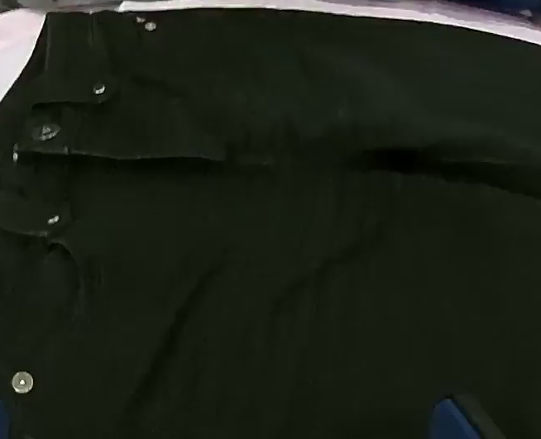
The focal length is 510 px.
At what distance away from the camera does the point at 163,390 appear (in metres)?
0.206

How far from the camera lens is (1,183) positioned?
0.911 feet

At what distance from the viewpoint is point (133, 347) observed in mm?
217

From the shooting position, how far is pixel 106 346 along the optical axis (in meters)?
0.216

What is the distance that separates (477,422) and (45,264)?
216 mm

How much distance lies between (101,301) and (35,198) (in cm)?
8.5

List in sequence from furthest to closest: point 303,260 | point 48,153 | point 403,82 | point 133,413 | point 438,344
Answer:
point 403,82 > point 48,153 > point 303,260 > point 438,344 > point 133,413

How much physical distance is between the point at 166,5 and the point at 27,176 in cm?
24.4

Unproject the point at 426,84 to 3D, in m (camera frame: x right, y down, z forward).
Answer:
(0.116, -0.099, 0.354)

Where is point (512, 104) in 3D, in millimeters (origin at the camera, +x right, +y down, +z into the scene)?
(188, -89, 355)

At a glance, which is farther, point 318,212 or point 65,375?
point 318,212

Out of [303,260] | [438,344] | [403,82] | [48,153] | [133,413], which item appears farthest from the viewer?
[403,82]

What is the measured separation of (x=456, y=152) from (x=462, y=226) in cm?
5.0

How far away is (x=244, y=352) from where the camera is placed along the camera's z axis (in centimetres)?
22.2

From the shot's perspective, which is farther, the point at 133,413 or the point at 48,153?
the point at 48,153

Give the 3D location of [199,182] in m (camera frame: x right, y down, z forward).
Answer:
(-0.039, -0.021, 0.283)

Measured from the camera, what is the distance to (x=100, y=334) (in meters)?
0.219

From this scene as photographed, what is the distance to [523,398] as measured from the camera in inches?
8.39

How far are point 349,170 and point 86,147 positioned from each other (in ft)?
0.520

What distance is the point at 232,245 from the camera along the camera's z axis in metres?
0.258

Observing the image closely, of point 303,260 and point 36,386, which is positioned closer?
point 36,386

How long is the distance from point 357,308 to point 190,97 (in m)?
0.173

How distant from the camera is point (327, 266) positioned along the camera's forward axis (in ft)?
0.835
